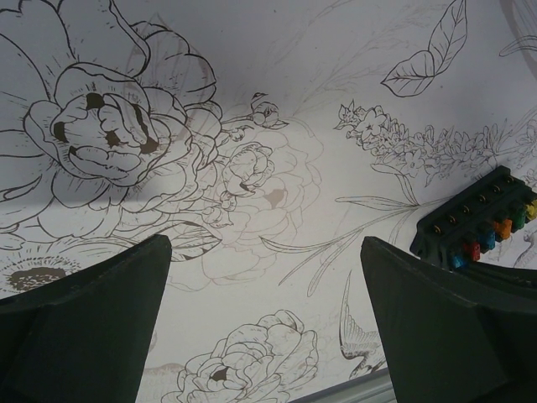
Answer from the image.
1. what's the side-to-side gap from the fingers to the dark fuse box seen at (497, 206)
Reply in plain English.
My estimate is 18.9 cm right.
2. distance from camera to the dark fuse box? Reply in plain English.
26.1 cm from the camera.
